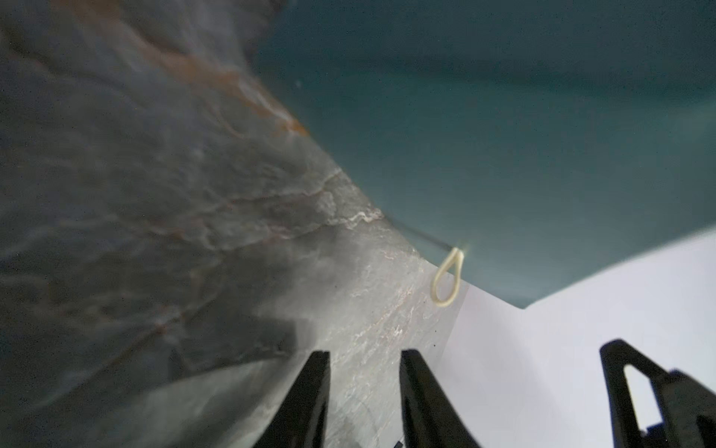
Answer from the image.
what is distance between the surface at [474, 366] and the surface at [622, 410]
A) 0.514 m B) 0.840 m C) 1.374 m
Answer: A
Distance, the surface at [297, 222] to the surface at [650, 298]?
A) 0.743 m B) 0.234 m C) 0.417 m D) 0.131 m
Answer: A
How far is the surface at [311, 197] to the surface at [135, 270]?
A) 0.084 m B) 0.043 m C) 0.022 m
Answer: B
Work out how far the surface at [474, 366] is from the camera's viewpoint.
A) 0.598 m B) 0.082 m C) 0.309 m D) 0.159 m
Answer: A
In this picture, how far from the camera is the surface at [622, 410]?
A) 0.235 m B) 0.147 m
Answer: B
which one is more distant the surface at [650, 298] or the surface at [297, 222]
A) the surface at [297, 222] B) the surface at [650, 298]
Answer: B
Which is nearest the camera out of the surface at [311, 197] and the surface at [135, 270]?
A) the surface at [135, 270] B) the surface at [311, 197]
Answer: A
